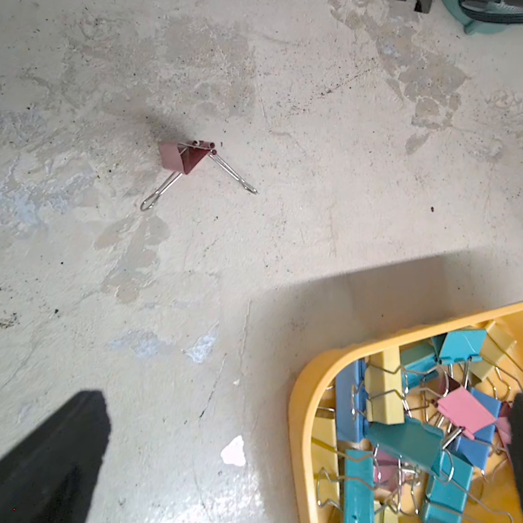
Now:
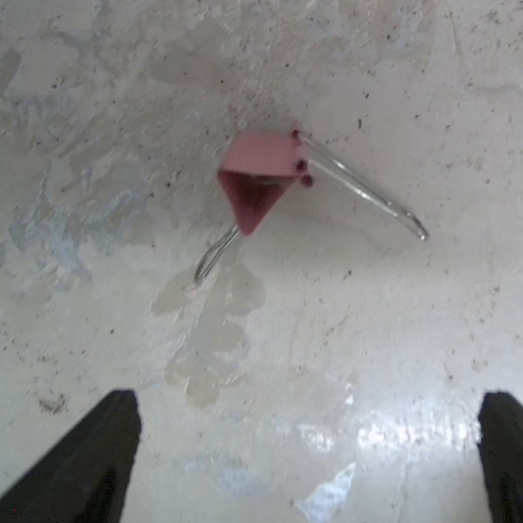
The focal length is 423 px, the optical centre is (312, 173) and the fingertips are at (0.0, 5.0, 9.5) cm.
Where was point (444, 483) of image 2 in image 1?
[265, 321]
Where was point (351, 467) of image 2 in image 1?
[218, 323]
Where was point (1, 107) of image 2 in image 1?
out of view
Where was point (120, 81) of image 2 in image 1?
[79, 110]
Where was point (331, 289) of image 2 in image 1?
[207, 226]
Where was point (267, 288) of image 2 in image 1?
[171, 228]
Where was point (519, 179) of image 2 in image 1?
[292, 172]
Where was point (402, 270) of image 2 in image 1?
[242, 215]
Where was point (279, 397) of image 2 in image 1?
[177, 290]
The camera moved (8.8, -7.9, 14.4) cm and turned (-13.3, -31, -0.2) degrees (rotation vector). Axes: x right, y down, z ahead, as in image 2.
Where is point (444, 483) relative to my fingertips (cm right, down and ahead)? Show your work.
Match in image 1: (265, 321)
Lens distortion: small
With the camera's turn undone = (265, 321) rotated by (13.3, 31, 0.2) degrees = (503, 224)
Shift in y = 224 - 483 = -259 px
Pixels from centre = 224 - 173 = 51 px
Depth = (focal length × move down - pixels from centre × move ahead) / shift = (423 × (-7.9) - 51 × 14.4) / (-259) = (-3341.7 - 734.4) / (-259) = -4076.1 / (-259) = 15.7 cm
Right of the camera ≈ 4.9 cm
Down from the camera ≈ 10.8 cm
From the fingertips = (right, down, depth) - fingertips = (4.9, 10.8, 15.7) - (0.0, 5.0, 9.5) = (4.9, 5.8, 6.2) cm
Would closing now pinch that exact spot? no
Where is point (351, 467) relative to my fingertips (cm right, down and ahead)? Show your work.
Match in image 1: (218, 323)
Lens distortion: small
With the camera's turn undone = (218, 323) rotated by (13.3, 31, 0.2) degrees = (453, 220)
Shift in y = 220 - 467 = -247 px
Pixels from centre = 220 - 173 = 47 px
Depth = (focal length × move down - pixels from centre × move ahead) / shift = (423 × (-7.9) - 47 × 14.4) / (-247) = (-3341.7 - 676.8) / (-247) = -4018.5 / (-247) = 16.3 cm
Right of the camera ≈ 1.5 cm
Down from the camera ≈ 10.7 cm
From the fingertips = (right, down, depth) - fingertips = (1.5, 10.7, 16.3) - (0.0, 5.0, 9.5) = (1.5, 5.7, 6.8) cm
Would closing now pinch that exact spot? no
